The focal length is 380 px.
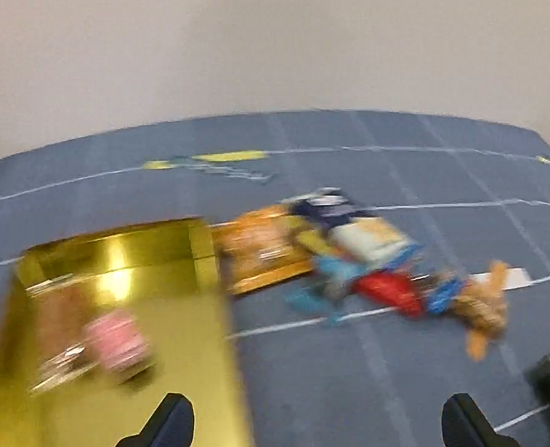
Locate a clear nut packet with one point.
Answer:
[57,328]

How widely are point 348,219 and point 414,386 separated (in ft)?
0.532

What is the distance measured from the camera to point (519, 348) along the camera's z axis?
0.272 metres

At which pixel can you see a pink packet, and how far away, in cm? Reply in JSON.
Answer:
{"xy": [117, 345], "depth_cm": 24.2}

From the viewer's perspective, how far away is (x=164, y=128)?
520 mm

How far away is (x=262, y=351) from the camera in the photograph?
0.888ft

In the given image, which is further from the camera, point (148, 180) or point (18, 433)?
point (148, 180)

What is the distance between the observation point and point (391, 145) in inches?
20.16

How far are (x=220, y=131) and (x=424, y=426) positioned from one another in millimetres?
434

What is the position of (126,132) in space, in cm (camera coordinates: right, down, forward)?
(-21.6, -13.8, 51.6)

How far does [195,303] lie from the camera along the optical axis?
0.986 ft

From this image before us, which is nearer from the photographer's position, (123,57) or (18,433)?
(18,433)

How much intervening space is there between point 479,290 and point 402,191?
16.6 centimetres

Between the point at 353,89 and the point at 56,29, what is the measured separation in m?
0.446

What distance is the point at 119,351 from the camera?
23.9 centimetres

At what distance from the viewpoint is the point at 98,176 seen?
1.442 feet

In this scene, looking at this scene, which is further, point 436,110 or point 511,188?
point 436,110

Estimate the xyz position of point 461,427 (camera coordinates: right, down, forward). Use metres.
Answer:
(0.049, 0.053, 0.081)

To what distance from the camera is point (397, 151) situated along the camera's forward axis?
0.499 metres
